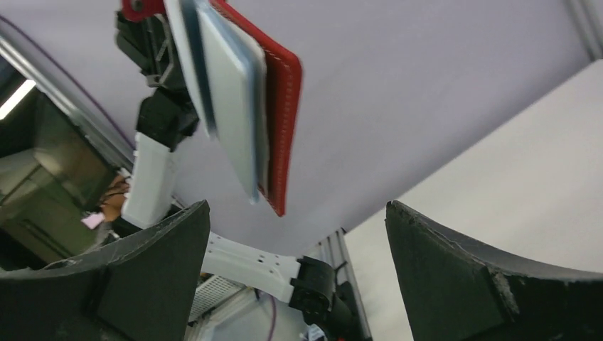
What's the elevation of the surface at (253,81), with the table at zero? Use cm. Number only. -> 41.8
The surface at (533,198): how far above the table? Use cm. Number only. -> 0.0
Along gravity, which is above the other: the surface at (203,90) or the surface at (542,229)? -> surface at (203,90)
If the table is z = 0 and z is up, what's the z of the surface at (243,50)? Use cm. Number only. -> 42.8
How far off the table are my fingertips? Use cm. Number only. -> 36.2
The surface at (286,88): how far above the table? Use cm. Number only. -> 40.9
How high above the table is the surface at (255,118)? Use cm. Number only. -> 40.7
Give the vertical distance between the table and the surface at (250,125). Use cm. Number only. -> 40.6
